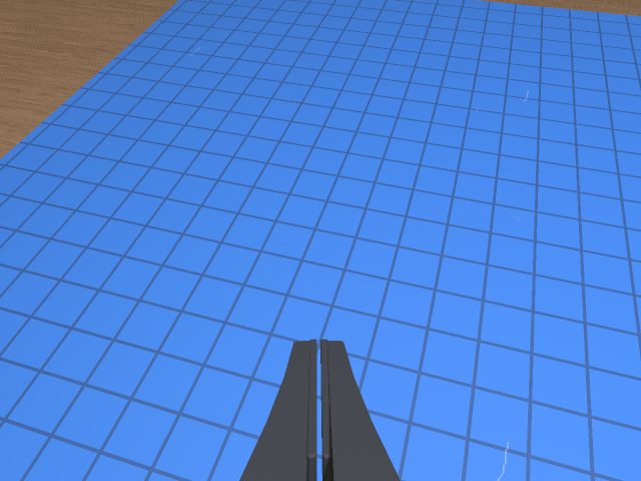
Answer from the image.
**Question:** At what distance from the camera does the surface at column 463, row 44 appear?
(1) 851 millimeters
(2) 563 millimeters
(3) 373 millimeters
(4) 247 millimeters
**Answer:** (2) 563 millimeters

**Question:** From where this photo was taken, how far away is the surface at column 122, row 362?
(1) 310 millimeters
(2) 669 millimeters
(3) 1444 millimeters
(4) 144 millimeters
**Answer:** (1) 310 millimeters

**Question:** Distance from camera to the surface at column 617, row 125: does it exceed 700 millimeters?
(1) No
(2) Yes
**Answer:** (1) No

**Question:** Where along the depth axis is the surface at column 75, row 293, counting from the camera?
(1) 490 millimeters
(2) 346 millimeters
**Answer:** (2) 346 millimeters

